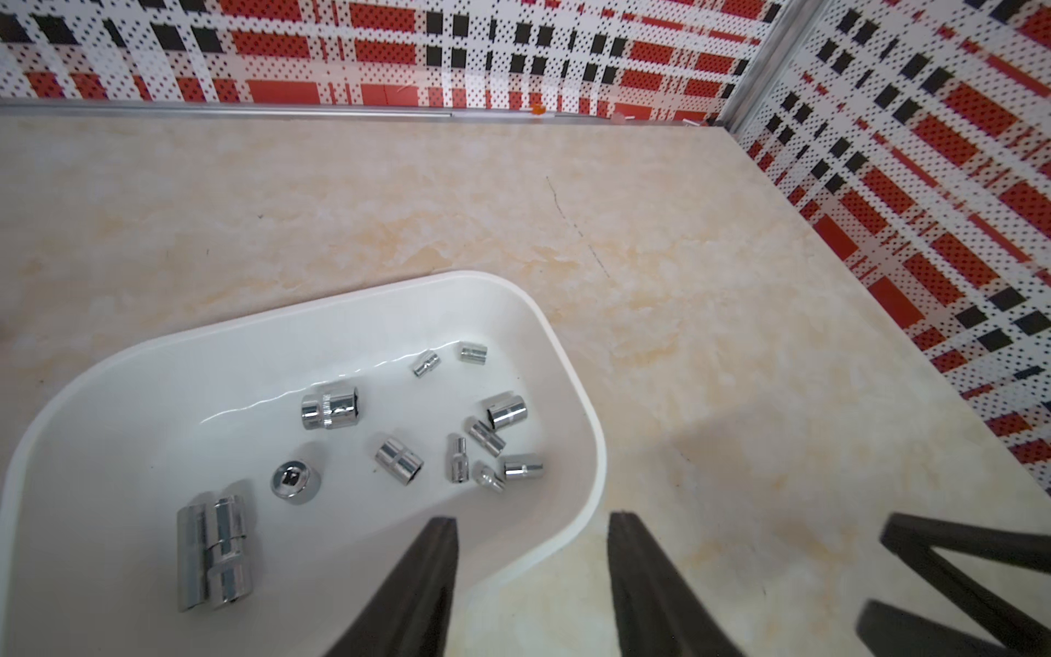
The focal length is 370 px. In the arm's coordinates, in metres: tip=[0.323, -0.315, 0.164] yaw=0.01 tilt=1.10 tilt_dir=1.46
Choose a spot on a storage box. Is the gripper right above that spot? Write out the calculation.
Storage box: pixel (169, 398)
Going straight down, the gripper lands at: (471, 573)
Gap right in the image ≈ -0.173 m
Gap up in the image ≈ 0.072 m
Image right, in the arm's axes = (cos(yaw), sin(yaw)) = (cos(0.01), sin(0.01)) = (1.000, 0.010)
Image up, in the arm's axes = (-sin(yaw), cos(yaw)) = (-0.010, 1.000)
Move = gap right · image right + gap up · image up = -0.173 · (1.000, 0.010) + 0.072 · (-0.010, 1.000) = (-0.174, 0.070) m
Target = tip + move = (0.323, -0.315) + (-0.174, 0.070) = (0.149, -0.245) m
Distance to move = √((-0.174)² + 0.070²) = 0.188 m
Lined up (within 0.02 m)? 0.188 ≥ 0.02, so no
